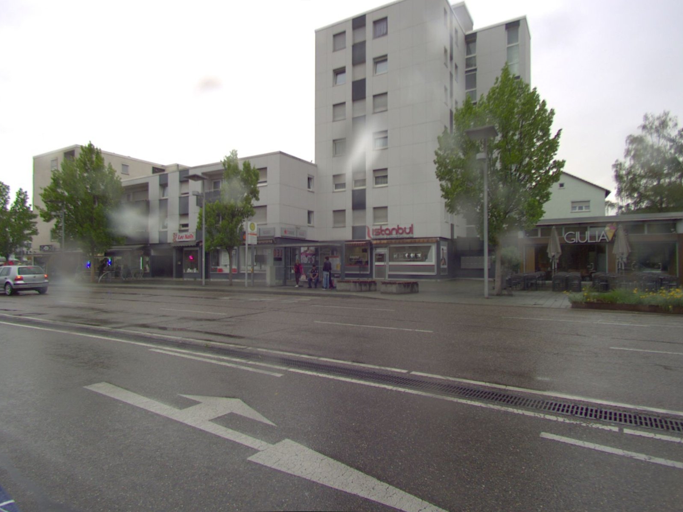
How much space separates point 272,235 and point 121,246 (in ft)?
41.9

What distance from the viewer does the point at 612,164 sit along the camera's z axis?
197ft

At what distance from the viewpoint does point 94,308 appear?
14.0m

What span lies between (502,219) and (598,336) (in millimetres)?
10367

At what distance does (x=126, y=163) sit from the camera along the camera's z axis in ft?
170

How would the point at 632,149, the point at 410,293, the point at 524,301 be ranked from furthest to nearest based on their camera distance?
the point at 632,149, the point at 410,293, the point at 524,301

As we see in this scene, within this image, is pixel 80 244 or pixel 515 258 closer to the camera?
pixel 515 258

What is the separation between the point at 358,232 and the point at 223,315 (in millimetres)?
21625

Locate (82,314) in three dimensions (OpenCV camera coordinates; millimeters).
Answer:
(-7643, 1687, 12024)

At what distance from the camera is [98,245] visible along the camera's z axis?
104ft

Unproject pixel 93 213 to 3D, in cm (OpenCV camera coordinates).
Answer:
(-1972, -326, 3240)

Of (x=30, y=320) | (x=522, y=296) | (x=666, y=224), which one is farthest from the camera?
(x=666, y=224)

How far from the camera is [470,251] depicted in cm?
3309

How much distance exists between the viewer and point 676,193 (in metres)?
55.0

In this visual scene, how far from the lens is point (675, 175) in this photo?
56.5 m

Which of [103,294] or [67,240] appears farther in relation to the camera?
[67,240]

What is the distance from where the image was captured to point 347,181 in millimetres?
33118

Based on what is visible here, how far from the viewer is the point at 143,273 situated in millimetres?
37287

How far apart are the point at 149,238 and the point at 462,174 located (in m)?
29.4

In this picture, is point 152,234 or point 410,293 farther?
point 152,234

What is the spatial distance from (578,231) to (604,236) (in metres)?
1.60

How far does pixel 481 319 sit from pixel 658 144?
212ft

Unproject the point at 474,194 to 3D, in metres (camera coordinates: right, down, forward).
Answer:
(5.27, -2.38, 17.52)
